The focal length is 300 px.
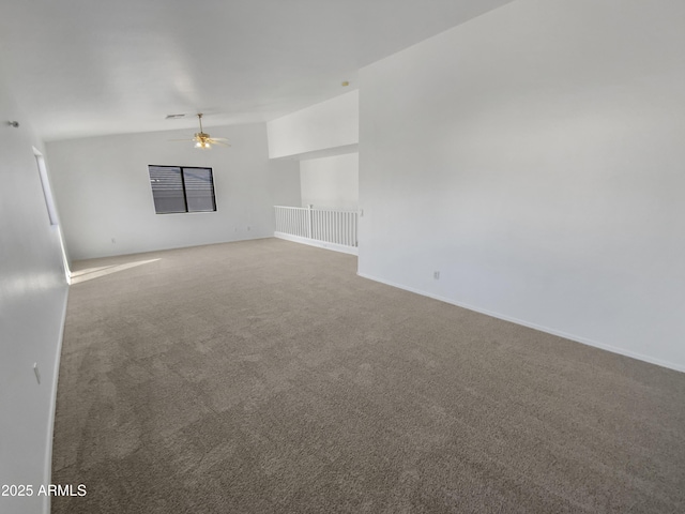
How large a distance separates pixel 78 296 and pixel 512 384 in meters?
5.51

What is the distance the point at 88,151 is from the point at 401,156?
6639 millimetres

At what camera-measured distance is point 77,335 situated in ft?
10.3

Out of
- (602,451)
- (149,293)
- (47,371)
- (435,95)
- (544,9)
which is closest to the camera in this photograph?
(602,451)

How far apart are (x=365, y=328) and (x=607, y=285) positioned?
2244 mm

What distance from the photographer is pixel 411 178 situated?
4047mm

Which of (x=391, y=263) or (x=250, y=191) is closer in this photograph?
(x=391, y=263)

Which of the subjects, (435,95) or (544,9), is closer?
(544,9)

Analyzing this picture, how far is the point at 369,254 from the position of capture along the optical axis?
4.89 m

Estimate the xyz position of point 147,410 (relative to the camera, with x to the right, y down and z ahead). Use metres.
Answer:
(-1.35, 1.07, 2.07)

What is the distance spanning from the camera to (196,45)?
108 inches

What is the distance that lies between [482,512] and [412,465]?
36 centimetres

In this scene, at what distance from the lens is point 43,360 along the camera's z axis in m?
2.11

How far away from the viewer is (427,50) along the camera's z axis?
3570mm

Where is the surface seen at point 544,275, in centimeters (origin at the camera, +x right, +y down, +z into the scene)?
(204, 19, 302)

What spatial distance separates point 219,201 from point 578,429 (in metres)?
8.33

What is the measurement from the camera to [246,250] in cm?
732

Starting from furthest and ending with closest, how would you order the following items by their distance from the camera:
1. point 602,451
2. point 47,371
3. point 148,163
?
point 148,163, point 47,371, point 602,451

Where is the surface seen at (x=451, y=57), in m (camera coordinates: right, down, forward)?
(1.23, -2.25, 3.37)

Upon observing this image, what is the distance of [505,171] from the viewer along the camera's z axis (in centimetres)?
314

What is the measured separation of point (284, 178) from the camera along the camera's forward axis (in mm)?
9023

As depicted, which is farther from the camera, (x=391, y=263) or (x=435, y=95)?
(x=391, y=263)

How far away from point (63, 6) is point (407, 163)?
11.3ft
